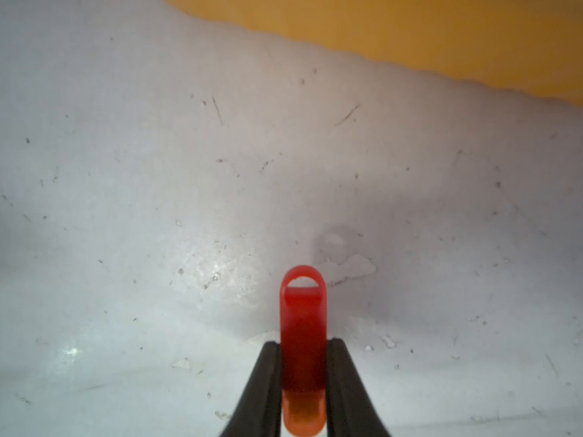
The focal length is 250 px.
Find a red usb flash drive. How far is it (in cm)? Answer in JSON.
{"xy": [302, 301], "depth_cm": 8.8}
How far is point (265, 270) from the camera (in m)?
0.114
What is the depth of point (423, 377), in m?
0.118
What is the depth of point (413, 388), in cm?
11.9
